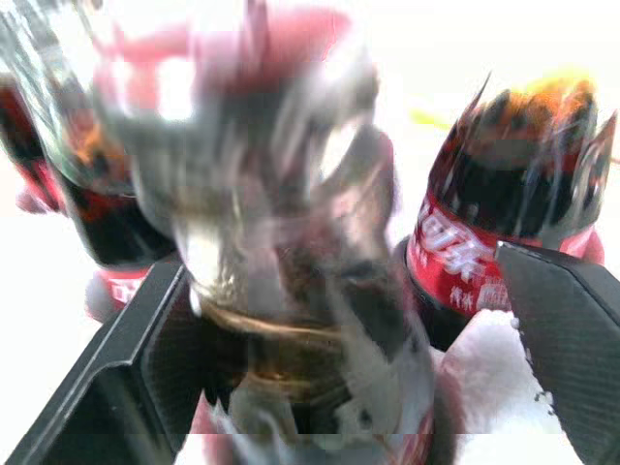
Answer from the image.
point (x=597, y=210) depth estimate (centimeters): 11
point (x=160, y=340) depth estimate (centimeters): 6
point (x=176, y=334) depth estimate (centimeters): 7
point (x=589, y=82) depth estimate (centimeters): 10
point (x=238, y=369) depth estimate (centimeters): 7
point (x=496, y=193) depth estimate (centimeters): 11
